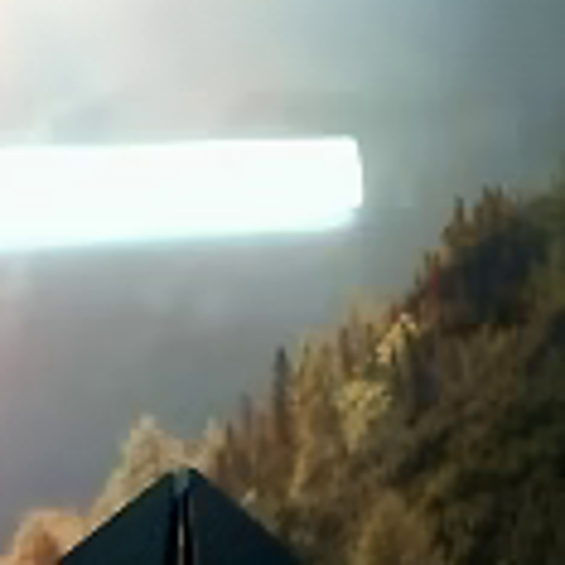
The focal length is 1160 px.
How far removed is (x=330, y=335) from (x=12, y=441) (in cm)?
14.0

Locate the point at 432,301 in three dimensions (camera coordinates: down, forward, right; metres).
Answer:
(0.008, 0.507, 0.064)

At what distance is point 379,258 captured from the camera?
49.9cm

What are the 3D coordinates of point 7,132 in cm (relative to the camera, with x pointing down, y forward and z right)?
(-5.7, 43.7, -10.4)

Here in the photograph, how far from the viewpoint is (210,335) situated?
1.522ft

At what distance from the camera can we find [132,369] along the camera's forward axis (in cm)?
44.8

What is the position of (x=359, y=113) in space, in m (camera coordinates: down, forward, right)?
(-0.072, 0.503, 0.032)

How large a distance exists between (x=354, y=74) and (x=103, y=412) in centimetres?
18.1

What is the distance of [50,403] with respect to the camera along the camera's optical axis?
43.3 centimetres

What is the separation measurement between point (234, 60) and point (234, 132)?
3.0 centimetres

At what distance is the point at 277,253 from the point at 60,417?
0.371ft

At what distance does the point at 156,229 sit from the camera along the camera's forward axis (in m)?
0.459

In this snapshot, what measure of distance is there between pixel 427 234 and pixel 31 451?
7.68 inches

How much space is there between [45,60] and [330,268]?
0.470 feet

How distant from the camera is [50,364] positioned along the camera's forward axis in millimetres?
435

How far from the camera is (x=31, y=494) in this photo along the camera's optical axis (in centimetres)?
42.7

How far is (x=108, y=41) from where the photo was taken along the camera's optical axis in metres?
0.458

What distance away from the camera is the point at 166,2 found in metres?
0.470
